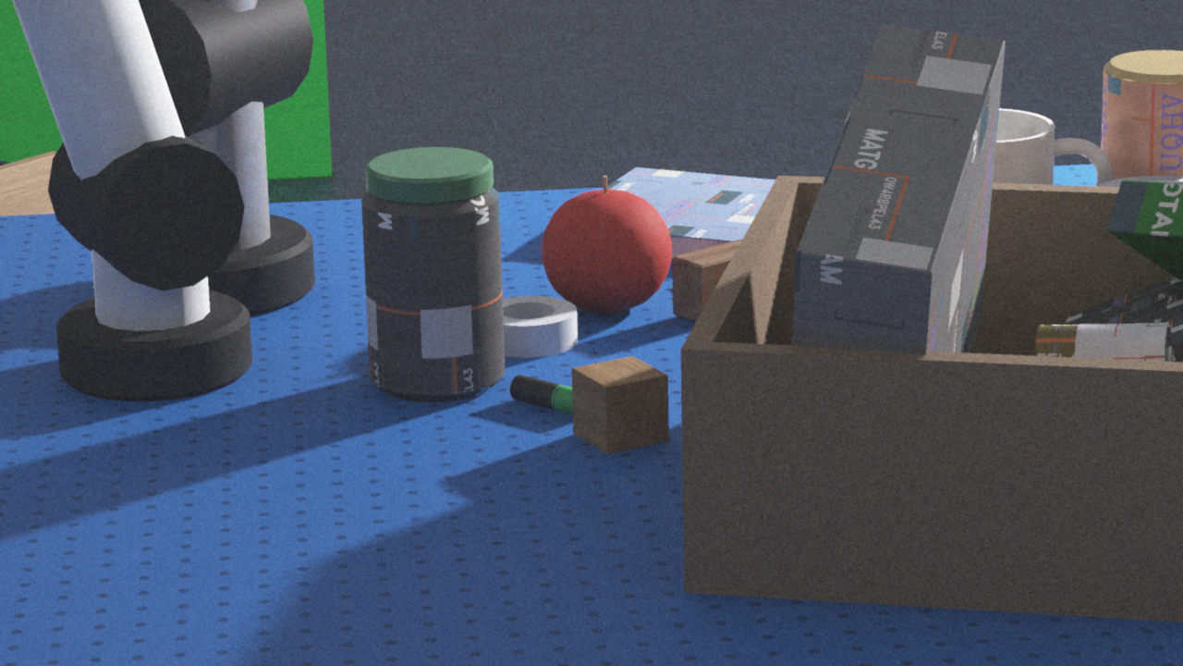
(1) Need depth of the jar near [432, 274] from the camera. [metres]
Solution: 1.8
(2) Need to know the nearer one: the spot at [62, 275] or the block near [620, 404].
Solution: block near [620, 404]
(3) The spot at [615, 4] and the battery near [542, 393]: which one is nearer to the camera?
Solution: battery near [542, 393]
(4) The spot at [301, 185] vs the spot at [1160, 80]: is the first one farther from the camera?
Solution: Yes.
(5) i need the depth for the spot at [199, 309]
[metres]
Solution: 1.8
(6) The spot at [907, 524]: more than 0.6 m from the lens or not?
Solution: Yes.
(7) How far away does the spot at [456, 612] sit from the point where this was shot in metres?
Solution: 1.5
